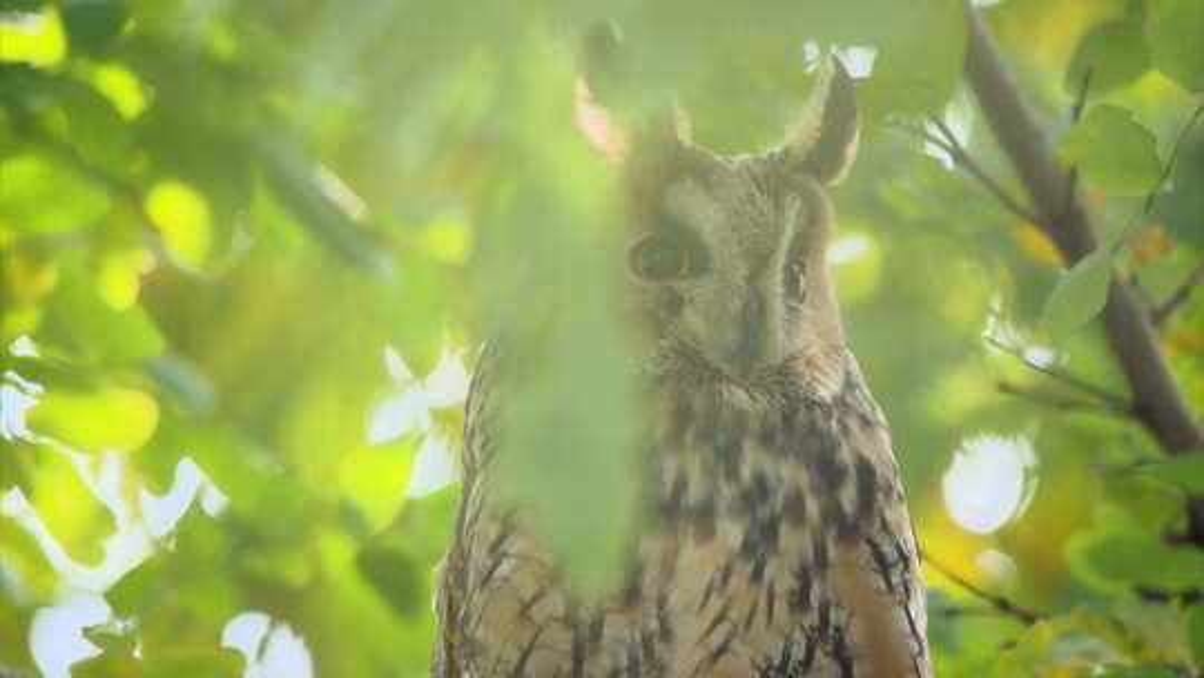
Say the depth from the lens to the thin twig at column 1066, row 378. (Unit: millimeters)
Close to 728 mm.
